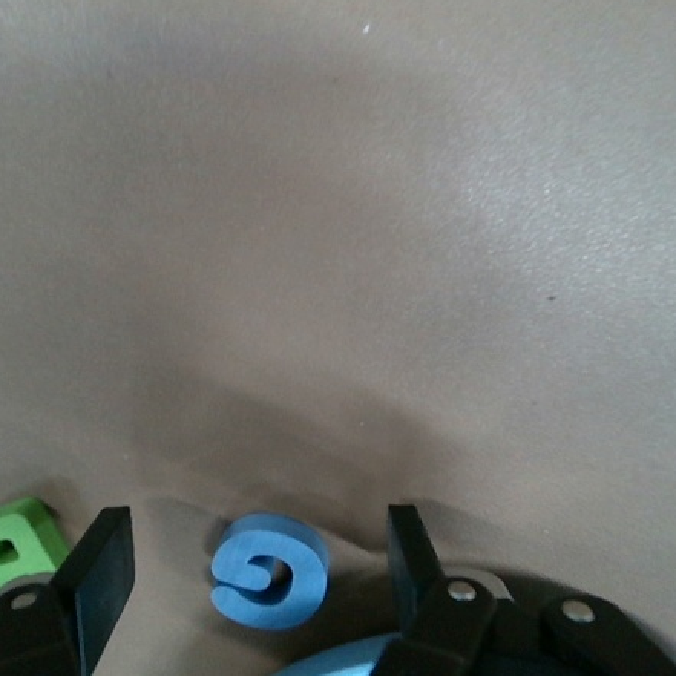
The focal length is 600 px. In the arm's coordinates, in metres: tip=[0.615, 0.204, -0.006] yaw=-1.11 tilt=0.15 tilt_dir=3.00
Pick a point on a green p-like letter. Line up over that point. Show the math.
Green p-like letter: at (16, 541)
Where the gripper would land: (258, 529)
Gap right in the image ≈ -0.066 m
Gap up in the image ≈ -0.002 m
Image right, in the arm's axes = (cos(yaw), sin(yaw)) = (cos(-1.11), sin(-1.11)) = (0.445, -0.896)
Image up, in the arm's axes = (-sin(yaw), cos(yaw)) = (0.896, 0.445)
Move = gap right × image right + gap up × image up = -0.066 × (0.445, -0.896) + (-0.002) × (0.896, 0.445) = (-0.031, 0.058) m
Goal = tip + move = (0.615, 0.204) + (-0.031, 0.058) = (0.584, 0.262) m
Distance to move = √((-0.031)² + 0.058²) = 0.066 m
Lined up before moving (within 0.02 m)? 0.066 ≥ 0.02, so no
